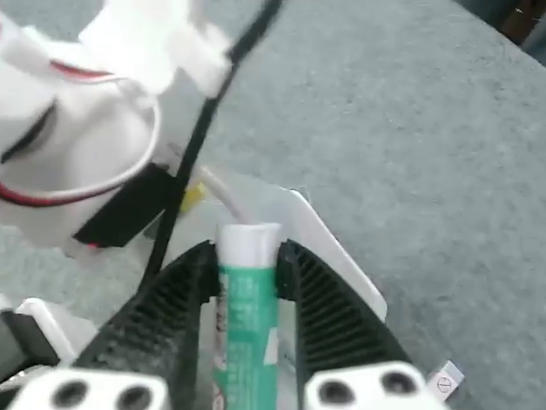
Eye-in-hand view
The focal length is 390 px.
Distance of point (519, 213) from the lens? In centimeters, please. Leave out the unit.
35.6
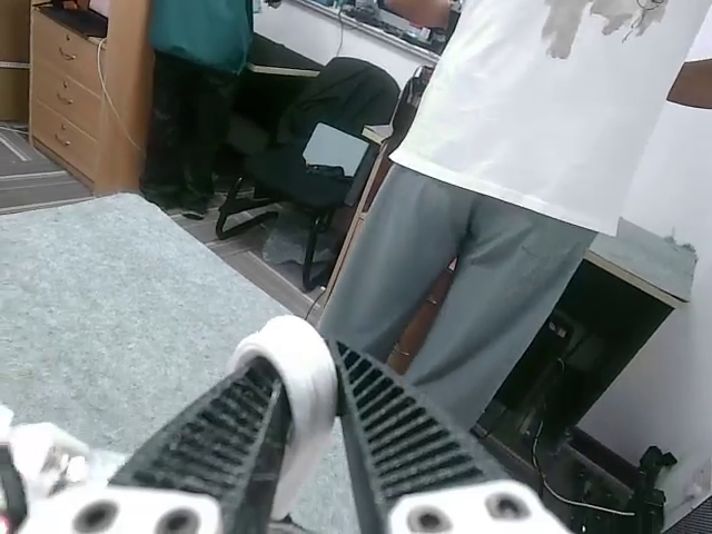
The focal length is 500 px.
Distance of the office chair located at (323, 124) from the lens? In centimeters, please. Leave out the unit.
189.6
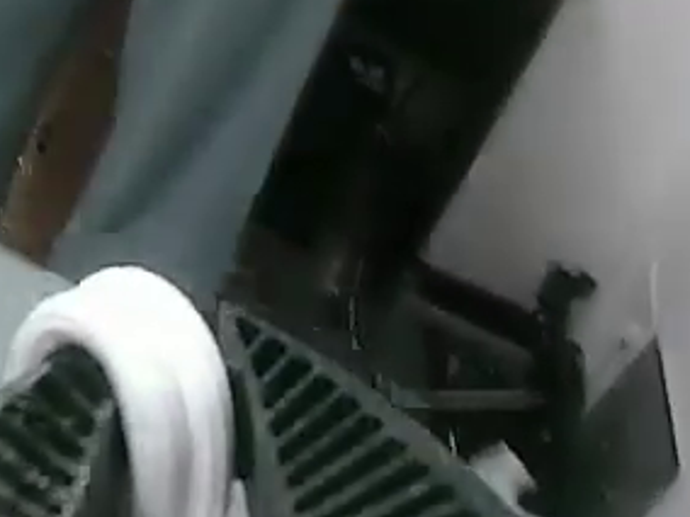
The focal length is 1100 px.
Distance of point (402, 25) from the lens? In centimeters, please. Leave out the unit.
155.8
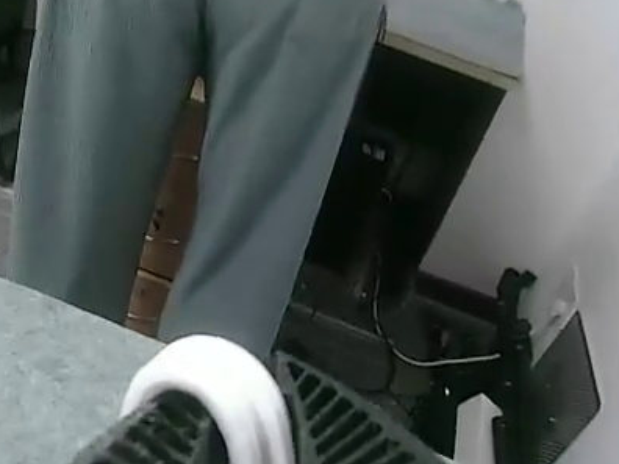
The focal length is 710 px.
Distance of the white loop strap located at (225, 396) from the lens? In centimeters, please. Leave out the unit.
11.7
